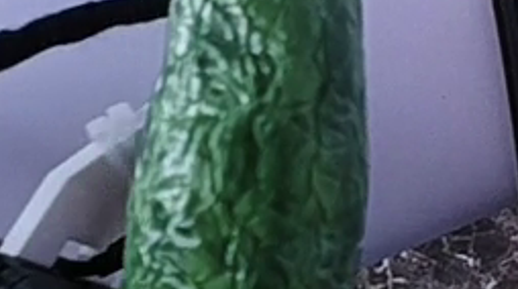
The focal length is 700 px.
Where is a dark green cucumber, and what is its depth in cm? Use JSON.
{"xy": [245, 218], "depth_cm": 6.8}
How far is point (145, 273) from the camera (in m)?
0.07
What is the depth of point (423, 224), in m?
0.75
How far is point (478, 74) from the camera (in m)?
0.68
